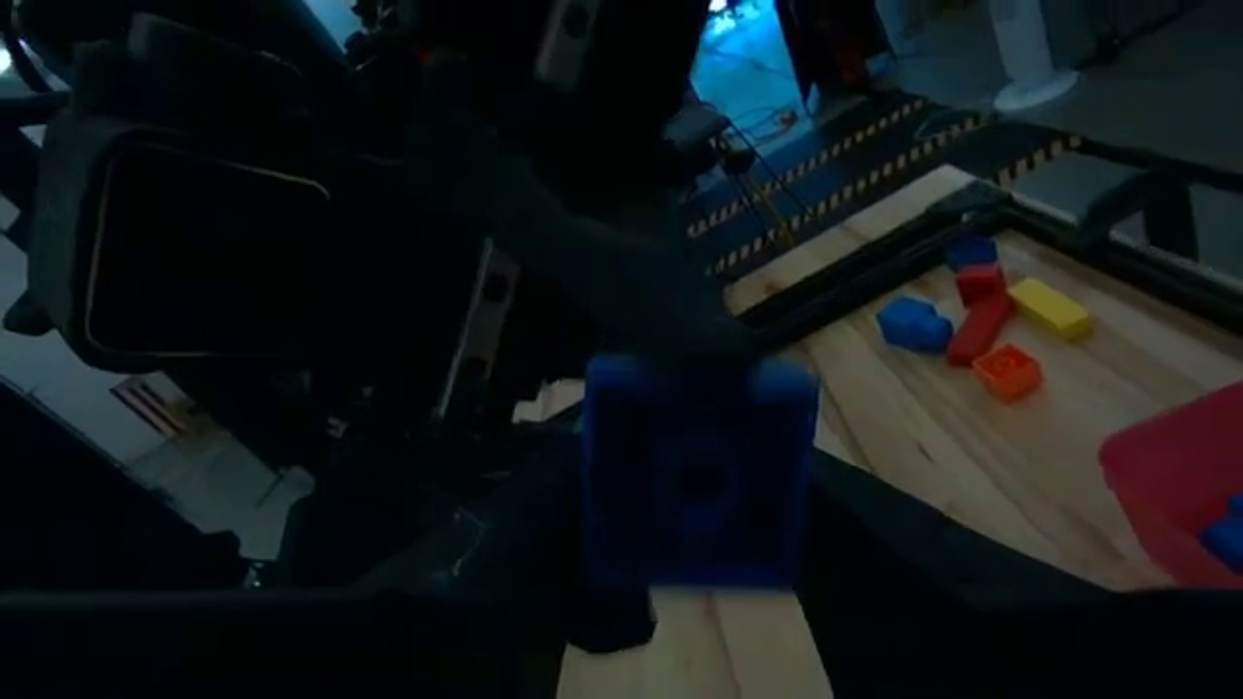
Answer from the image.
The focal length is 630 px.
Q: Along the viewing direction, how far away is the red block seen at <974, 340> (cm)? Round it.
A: I'd estimate 50 cm.
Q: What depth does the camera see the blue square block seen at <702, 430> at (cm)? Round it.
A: That's 8 cm.
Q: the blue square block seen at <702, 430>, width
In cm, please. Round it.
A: Approximately 3 cm.
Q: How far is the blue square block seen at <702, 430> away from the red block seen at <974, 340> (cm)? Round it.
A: The distance is about 49 cm.
